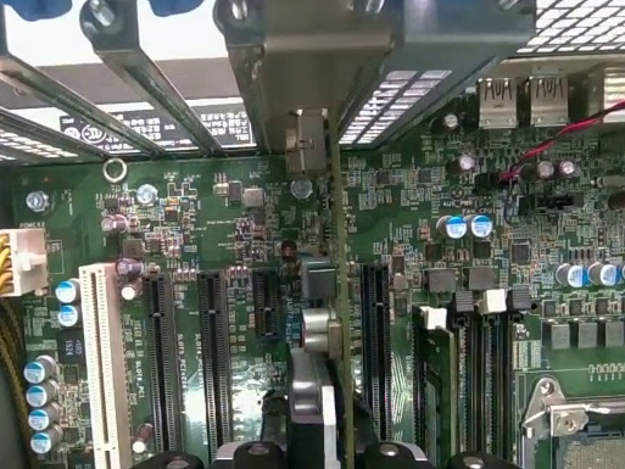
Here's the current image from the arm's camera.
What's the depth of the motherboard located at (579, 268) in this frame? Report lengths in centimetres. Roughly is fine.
Roughly 18 cm.
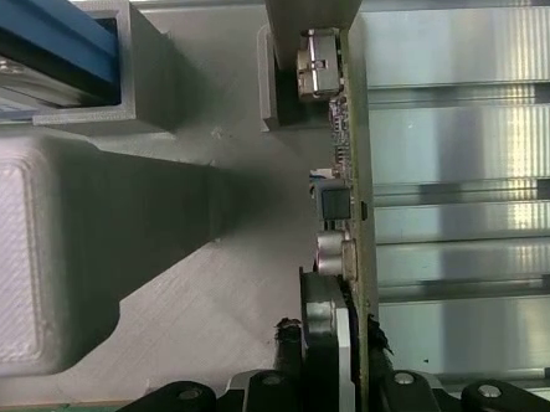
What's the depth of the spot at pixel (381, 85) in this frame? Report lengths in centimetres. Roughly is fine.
Roughly 20 cm.
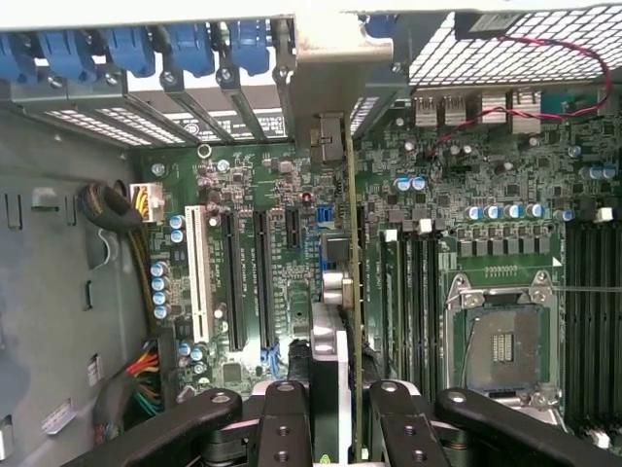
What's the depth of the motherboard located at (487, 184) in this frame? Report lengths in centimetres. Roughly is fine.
Roughly 25 cm.
